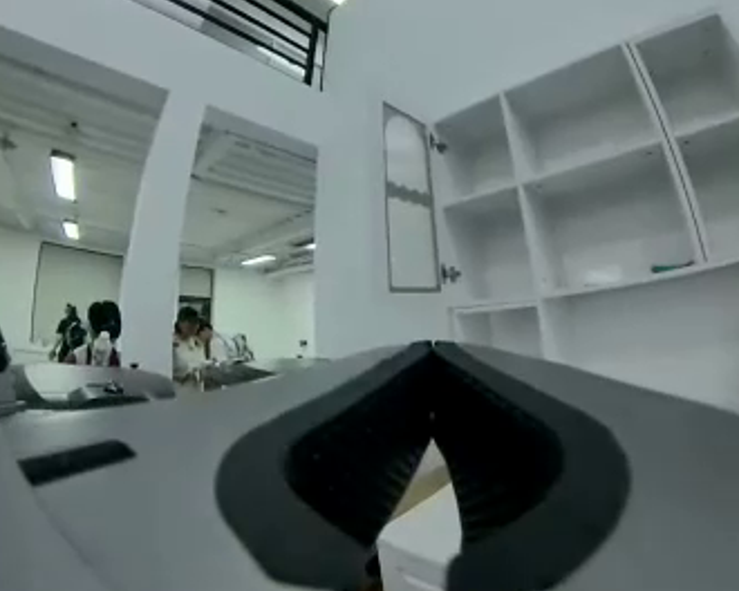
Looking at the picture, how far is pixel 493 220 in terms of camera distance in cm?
114.3

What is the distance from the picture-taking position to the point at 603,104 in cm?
77.9

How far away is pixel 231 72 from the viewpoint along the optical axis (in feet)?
5.43

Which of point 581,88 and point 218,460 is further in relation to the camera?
point 581,88

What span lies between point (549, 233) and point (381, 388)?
3.370 feet

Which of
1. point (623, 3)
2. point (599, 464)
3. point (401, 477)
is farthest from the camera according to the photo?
point (623, 3)

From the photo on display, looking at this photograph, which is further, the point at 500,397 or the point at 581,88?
the point at 581,88

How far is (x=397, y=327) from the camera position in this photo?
147.3 cm

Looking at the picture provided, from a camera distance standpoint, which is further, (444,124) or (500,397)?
(444,124)

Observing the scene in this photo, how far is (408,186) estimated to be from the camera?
3.045 feet

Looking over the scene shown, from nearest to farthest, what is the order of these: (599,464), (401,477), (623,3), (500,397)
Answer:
(599,464) < (500,397) < (401,477) < (623,3)

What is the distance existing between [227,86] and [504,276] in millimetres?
1790

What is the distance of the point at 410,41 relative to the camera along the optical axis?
126.6 cm

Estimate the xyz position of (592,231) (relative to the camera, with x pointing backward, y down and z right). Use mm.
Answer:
(-896, -164, 683)

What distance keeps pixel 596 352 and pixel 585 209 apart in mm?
448

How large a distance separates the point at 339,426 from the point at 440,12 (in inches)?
66.27

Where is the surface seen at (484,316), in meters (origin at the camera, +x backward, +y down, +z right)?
(-1.129, 0.084, 0.384)

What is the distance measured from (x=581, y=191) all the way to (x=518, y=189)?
24.4 cm

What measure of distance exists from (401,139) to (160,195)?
48.44 inches

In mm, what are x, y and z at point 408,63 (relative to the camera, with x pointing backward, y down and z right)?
(-1273, -1030, 150)

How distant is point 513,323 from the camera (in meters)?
1.10

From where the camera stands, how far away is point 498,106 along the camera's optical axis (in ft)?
2.91

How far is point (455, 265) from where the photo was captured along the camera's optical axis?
3.479 feet
